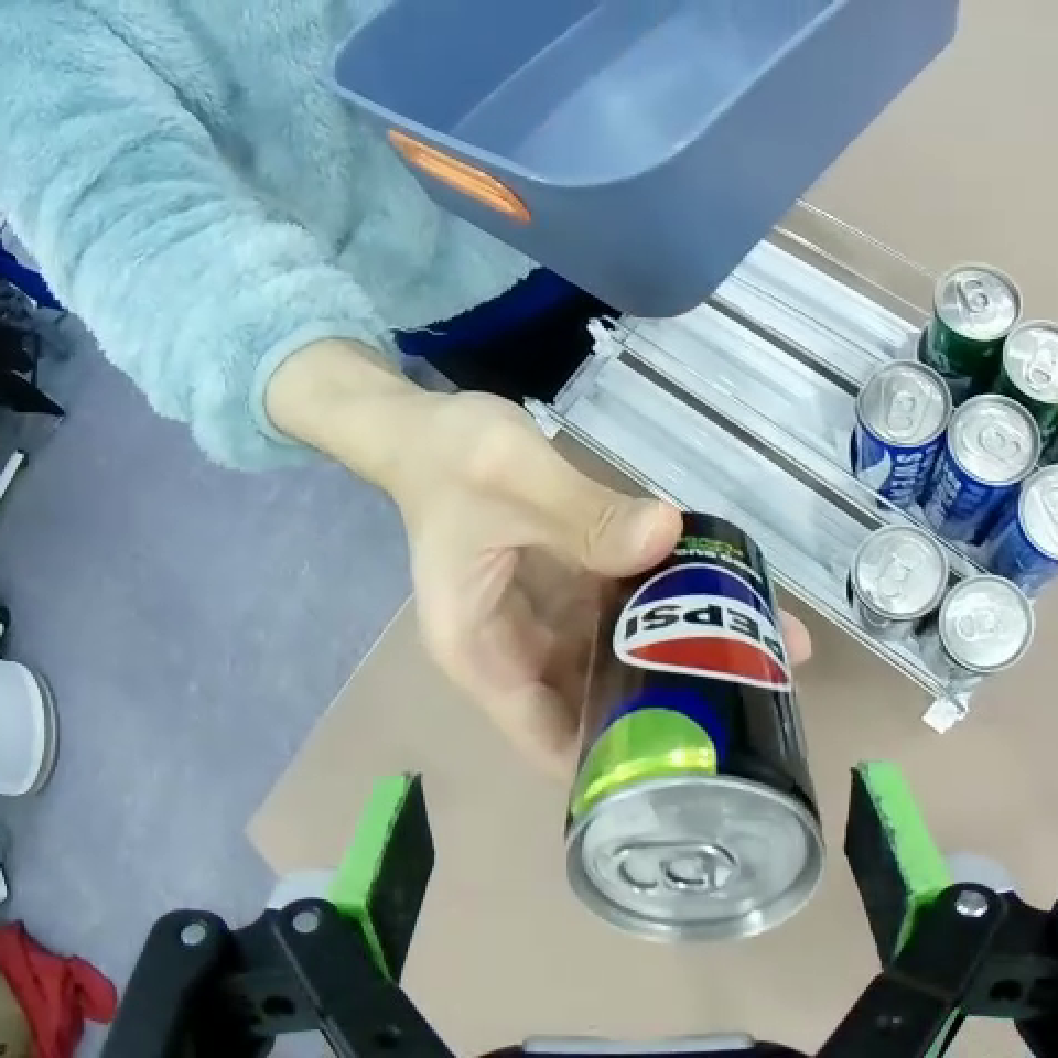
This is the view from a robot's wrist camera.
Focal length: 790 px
A grasp on the can near 693,810 requires a jaw opening of about 4.3 cm.
The photo places the can near 693,810 at a depth of 13.7 cm.
As the crow flies, the dark blue bin near 629,142 to the can near 693,810 is 33.1 cm.
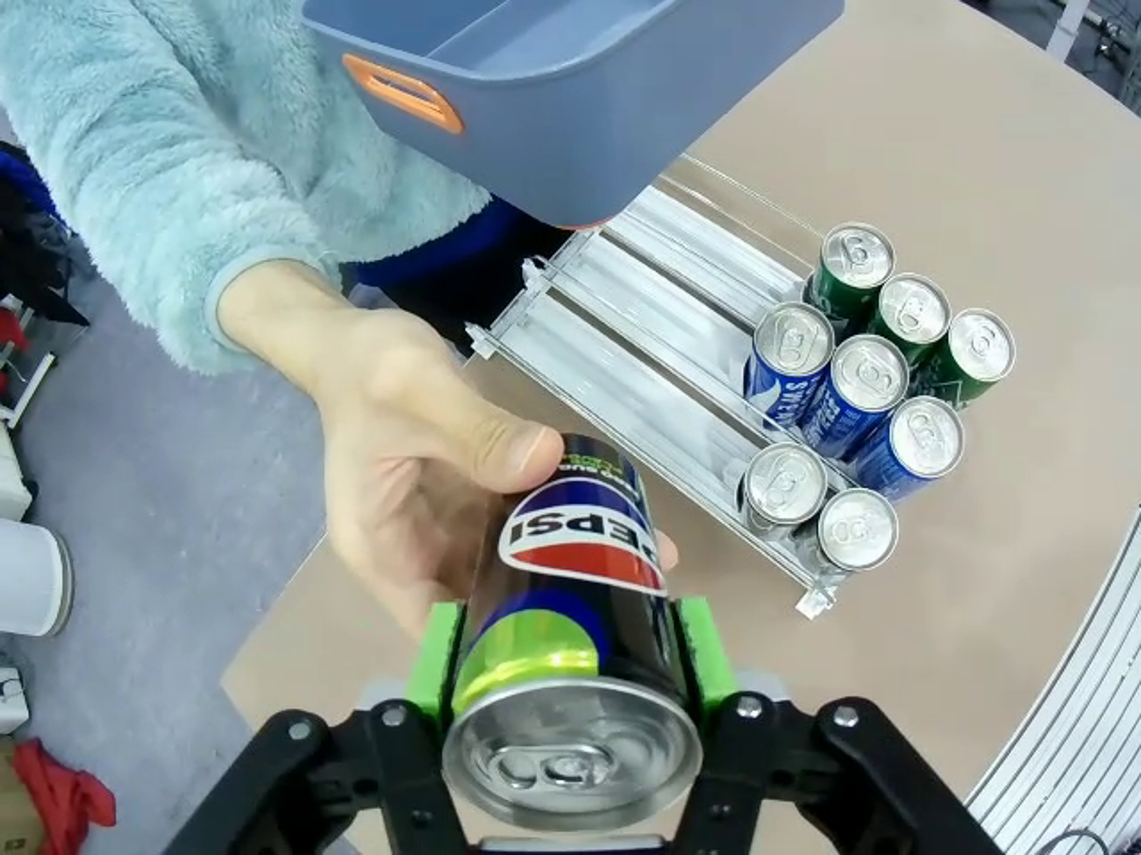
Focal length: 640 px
The photo places the can near 790,355 at a depth of 38.8 cm.
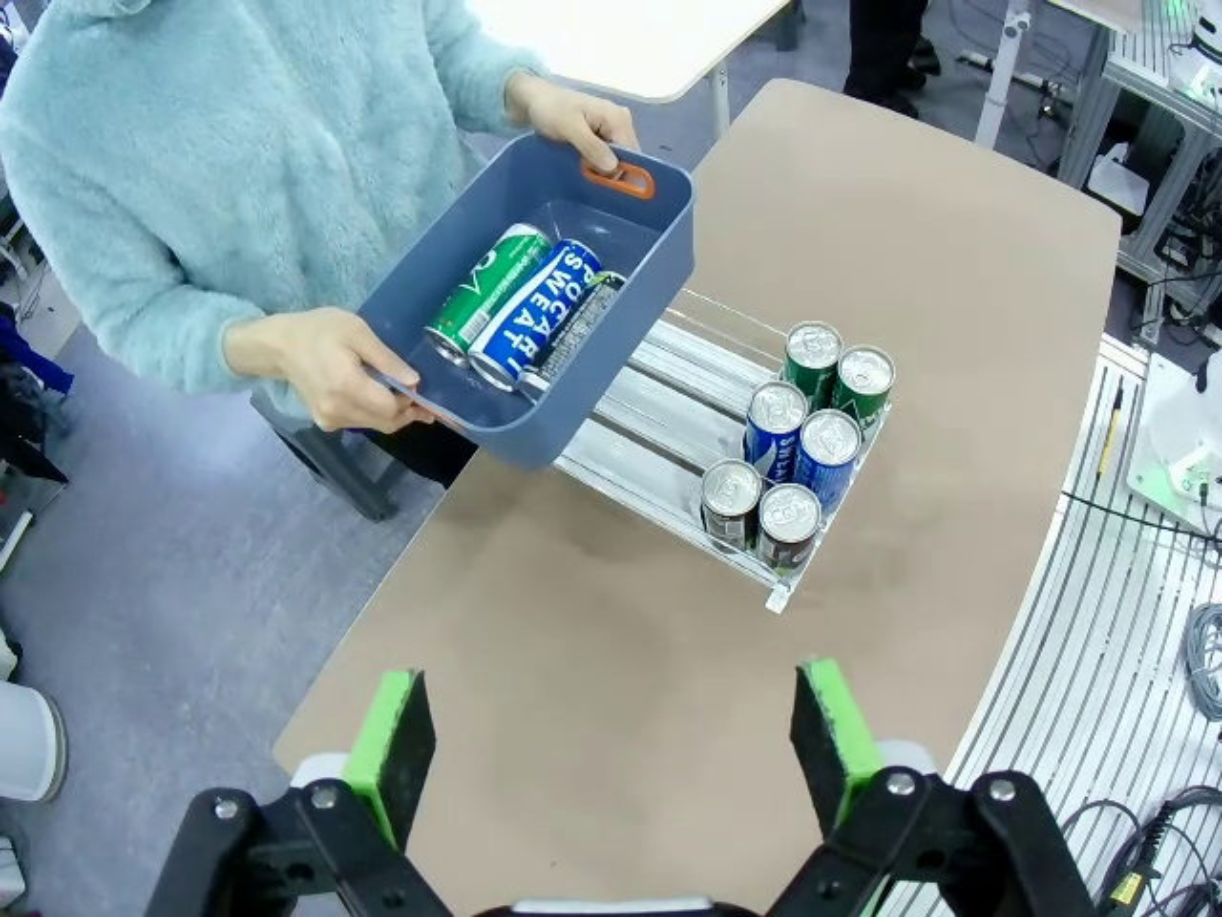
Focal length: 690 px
The photo places the blue Pocari Sweat can near 545,300 at a depth of 58.3 cm.
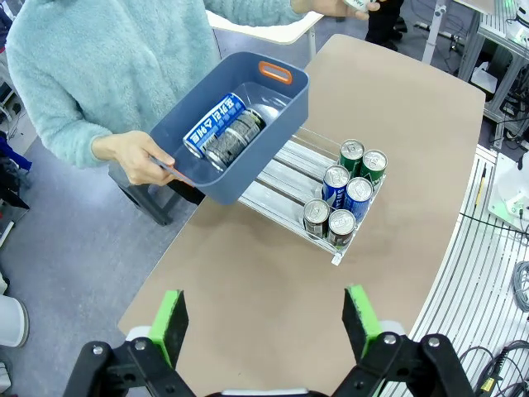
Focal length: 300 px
The photo places the slim blue-white aluminium can near 336,174 at a depth of 57.6 cm.
